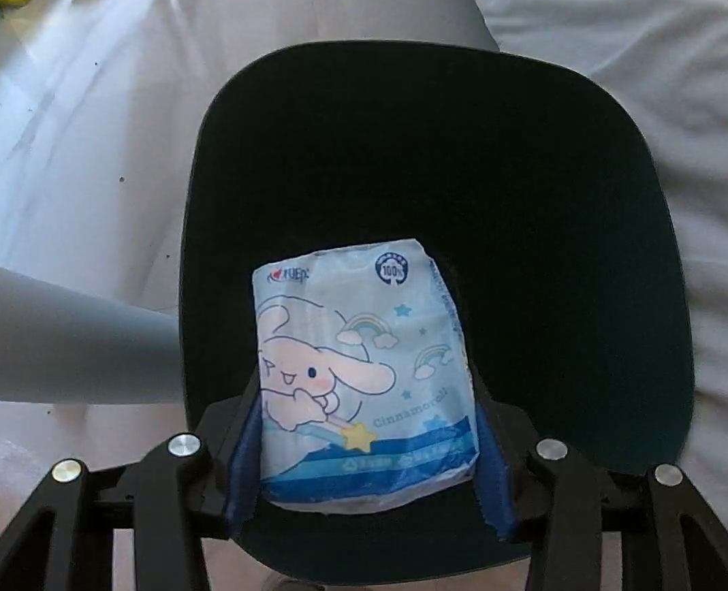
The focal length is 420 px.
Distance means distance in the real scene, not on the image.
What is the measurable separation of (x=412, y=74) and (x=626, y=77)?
5.03 inches

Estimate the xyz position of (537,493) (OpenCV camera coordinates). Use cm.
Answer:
(3.4, 4.0, 7.1)

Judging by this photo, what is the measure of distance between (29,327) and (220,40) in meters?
0.490

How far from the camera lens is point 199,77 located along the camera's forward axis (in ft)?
1.475

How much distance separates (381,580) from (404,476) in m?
0.065

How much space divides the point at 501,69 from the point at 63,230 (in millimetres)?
479

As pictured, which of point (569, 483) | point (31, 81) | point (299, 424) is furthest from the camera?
point (31, 81)

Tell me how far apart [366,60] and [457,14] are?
488 mm

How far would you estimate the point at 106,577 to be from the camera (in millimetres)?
56

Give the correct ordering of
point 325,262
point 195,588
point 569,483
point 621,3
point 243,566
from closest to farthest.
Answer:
1. point 195,588
2. point 569,483
3. point 325,262
4. point 621,3
5. point 243,566

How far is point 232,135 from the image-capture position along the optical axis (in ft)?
0.510

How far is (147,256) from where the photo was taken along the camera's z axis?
1.339 feet

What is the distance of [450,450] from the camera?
0.307 feet

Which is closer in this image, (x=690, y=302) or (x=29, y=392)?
(x=29, y=392)

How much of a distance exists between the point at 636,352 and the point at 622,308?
0.087 ft

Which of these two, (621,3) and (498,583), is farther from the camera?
(498,583)

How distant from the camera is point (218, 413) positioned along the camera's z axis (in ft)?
0.306

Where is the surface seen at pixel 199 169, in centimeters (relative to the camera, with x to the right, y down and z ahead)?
(-6.2, -4.6, 14.3)

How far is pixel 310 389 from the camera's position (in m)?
0.102

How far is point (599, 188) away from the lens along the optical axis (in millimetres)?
203

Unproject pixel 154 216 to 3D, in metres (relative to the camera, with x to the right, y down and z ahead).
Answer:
(-0.232, -0.084, 0.416)

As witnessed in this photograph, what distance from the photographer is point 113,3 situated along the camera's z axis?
1.492 ft
